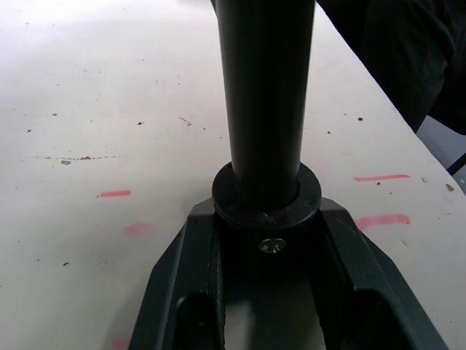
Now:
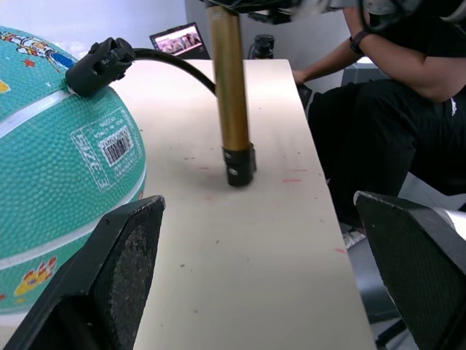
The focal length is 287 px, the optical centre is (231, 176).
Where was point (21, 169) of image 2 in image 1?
out of view
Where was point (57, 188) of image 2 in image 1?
out of view
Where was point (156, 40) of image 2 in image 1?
out of view
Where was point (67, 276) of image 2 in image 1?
on the gripper
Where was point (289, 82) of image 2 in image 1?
out of view
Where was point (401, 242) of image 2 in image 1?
on the gripper
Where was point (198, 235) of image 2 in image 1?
out of view
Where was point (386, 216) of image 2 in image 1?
on the gripper
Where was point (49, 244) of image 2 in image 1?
out of view
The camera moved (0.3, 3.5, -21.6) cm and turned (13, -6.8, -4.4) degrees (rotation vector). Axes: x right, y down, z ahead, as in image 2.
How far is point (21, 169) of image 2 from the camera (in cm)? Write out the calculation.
In image 1: out of view, so can't triangulate
Depth by eye ≈ 12.6 cm
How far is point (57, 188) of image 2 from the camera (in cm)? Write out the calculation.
In image 1: out of view, so can't triangulate
Depth by eye ≈ 13.6 cm
